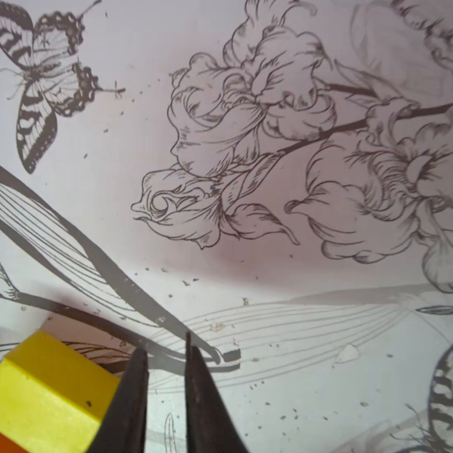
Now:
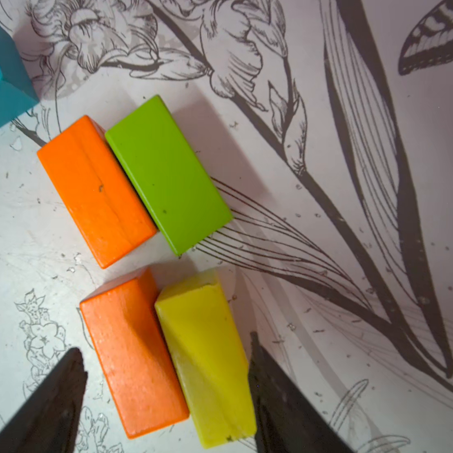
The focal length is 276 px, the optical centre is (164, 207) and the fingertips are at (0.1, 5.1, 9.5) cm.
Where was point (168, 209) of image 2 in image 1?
out of view
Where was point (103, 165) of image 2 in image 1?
out of view
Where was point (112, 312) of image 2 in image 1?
out of view
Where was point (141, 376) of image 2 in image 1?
out of view
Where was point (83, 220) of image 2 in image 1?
out of view
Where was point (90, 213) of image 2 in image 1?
out of view
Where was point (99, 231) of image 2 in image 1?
out of view
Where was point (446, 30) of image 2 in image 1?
[36, 121]
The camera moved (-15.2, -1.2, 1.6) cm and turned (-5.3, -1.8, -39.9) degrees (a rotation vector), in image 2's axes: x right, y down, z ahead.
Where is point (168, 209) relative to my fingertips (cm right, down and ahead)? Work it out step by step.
Same point in image 1: out of view, so can't triangulate
Depth ≈ 12.1 cm
Right of the camera = (x − centre x) × depth ÷ focal length = (168 − 164) × 12.1 ÷ 276 = 0.2 cm
Down from the camera = (y − centre y) × depth ÷ focal length = (209 − 207) × 12.1 ÷ 276 = 0.1 cm
From the fingertips = (right, down, depth) − fingertips = (0.2, 0.1, 12.1) − (0.1, 5.1, 9.5) = (0.1, -5.0, 2.6) cm
Would the fingertips close on that exact spot? no
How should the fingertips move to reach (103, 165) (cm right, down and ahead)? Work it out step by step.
Same point in image 1: out of view, so can't triangulate
Depth ≈ 12.4 cm
Right of the camera ≈ -2.7 cm
Down from the camera ≈ -1.7 cm
From the fingertips = (right, down, depth) − fingertips = (-2.7, -1.7, 12.4) − (0.1, 5.1, 9.5) = (-2.8, -6.8, 2.9) cm
Would the fingertips close on that exact spot? no
